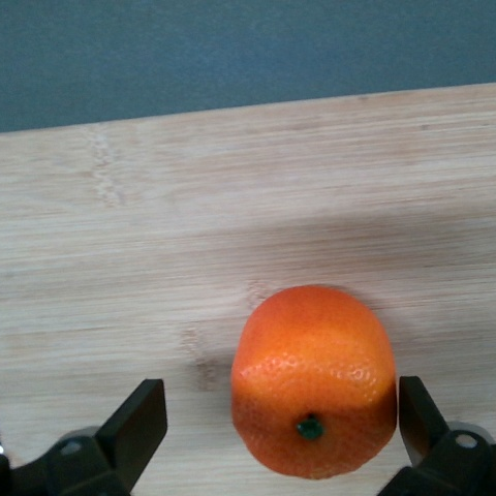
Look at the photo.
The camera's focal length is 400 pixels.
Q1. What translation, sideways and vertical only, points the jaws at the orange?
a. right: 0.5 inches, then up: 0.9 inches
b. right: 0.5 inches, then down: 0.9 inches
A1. a.

